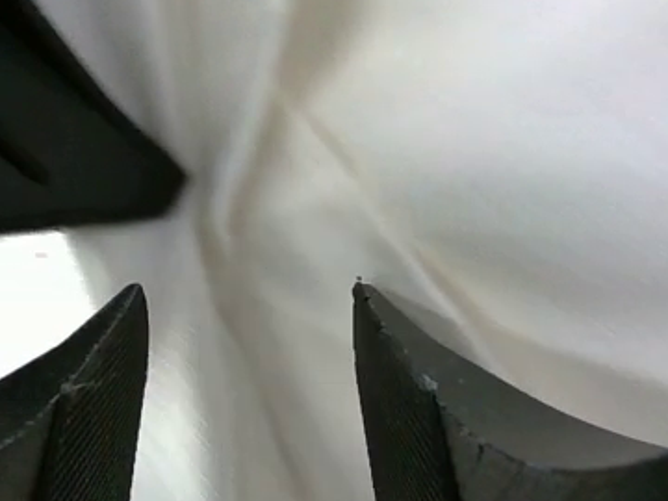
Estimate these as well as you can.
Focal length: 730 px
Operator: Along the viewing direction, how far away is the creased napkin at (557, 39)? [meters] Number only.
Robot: 0.126
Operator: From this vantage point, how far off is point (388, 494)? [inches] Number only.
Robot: 4.5
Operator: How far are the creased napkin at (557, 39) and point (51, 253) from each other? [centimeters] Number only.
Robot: 16.6
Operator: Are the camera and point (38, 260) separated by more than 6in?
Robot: Yes
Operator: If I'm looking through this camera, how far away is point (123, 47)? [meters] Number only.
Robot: 0.179
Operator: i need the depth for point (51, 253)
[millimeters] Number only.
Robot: 224
